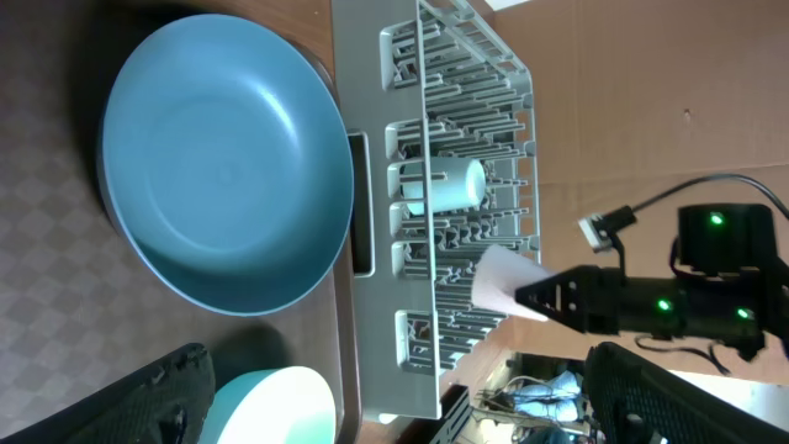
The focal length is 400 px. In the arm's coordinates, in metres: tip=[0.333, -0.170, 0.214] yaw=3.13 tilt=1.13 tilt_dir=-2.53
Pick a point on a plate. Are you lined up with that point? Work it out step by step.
Plate: at (222, 173)
Where the gripper would land, going straight down: (27, 305)
Error right in the picture ≈ 0.107 m
Error up in the picture ≈ 0.091 m
Picture right, in the arm's axes = (cos(yaw), sin(yaw)) = (cos(3.13), sin(3.13)) = (-1.000, 0.012)
Picture up, in the arm's axes = (-sin(yaw), cos(yaw)) = (-0.012, -1.000)
Move = error right × picture right + error up × picture up = 0.107 × (-1.000, 0.012) + 0.091 × (-0.012, -1.000) = (-0.108, -0.090) m
New position = tip + move = (0.333, -0.170) + (-0.108, -0.090) = (0.225, -0.260) m
Distance to move = √((-0.108)² + (-0.090)²) = 0.141 m
Lined up (within 0.02 m)? 0.141 ≥ 0.02, so no
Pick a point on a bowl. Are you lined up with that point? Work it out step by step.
Bowl: at (277, 407)
Where the gripper would land, going straight down: (27, 305)
Error right in the picture ≈ 0.143 m
Error up in the picture ≈ -0.085 m
Picture right, in the arm's axes = (cos(yaw), sin(yaw)) = (cos(3.13), sin(3.13)) = (-1.000, 0.012)
Picture up, in the arm's axes = (-sin(yaw), cos(yaw)) = (-0.012, -1.000)
Move = error right × picture right + error up × picture up = 0.143 × (-1.000, 0.012) + (-0.085) × (-0.012, -1.000) = (-0.142, 0.087) m
New position = tip + move = (0.333, -0.170) + (-0.142, 0.087) = (0.191, -0.083) m
Distance to move = √((-0.142)² + 0.087²) = 0.167 m
Lined up (within 0.02 m)? 0.167 ≥ 0.02, so no
